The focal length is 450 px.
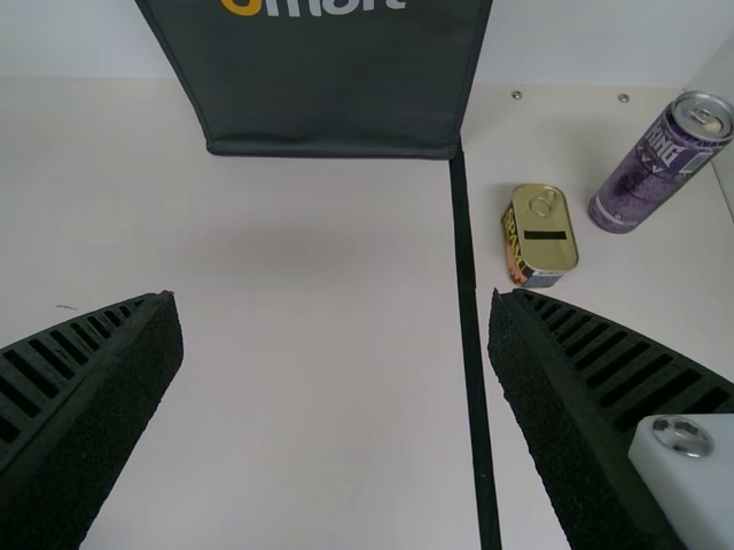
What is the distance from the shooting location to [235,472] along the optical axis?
15.48 inches

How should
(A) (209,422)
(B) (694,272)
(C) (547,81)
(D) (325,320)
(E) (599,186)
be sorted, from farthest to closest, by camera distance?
(C) (547,81) → (E) (599,186) → (B) (694,272) → (D) (325,320) → (A) (209,422)

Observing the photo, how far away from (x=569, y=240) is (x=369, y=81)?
0.252m

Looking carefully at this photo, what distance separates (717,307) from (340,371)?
39.9cm

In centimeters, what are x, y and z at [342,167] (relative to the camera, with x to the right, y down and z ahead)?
(-3.0, -12.6, 53.2)

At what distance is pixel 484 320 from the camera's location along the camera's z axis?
1.497 ft

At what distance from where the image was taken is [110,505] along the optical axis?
15.00 inches

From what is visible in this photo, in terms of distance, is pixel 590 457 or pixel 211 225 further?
pixel 211 225

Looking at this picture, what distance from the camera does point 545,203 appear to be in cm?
46.2

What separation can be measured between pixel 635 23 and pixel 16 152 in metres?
0.748

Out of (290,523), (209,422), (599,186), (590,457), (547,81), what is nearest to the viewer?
(590,457)

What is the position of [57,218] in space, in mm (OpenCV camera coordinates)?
(-347, -63, 499)

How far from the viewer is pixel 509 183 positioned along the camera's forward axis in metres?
0.527

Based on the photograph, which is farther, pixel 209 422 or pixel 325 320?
pixel 325 320

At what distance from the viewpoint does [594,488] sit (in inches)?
2.55

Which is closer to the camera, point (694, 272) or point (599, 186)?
point (694, 272)

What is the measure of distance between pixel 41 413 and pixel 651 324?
518mm

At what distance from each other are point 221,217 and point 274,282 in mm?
103

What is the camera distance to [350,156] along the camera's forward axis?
21.04 inches

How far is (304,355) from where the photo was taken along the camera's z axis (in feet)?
1.436

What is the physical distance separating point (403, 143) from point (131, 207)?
319 millimetres

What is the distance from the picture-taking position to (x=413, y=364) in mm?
436

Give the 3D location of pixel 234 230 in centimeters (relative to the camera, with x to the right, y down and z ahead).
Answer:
(-14.6, -4.8, 49.4)
